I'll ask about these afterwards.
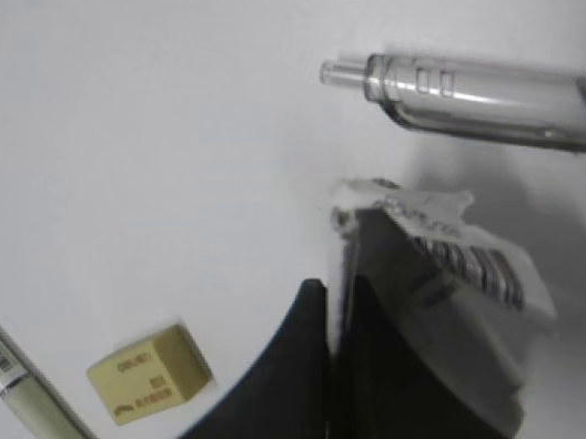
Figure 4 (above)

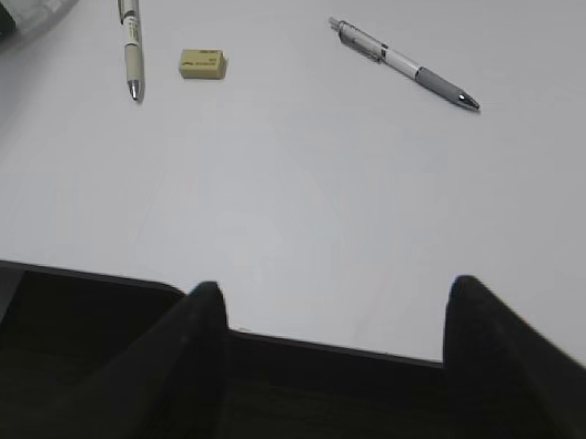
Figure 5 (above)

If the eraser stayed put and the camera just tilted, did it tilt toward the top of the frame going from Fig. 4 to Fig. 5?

no

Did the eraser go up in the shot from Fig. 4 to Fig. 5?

yes

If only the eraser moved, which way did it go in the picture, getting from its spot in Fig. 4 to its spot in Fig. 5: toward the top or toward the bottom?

toward the top

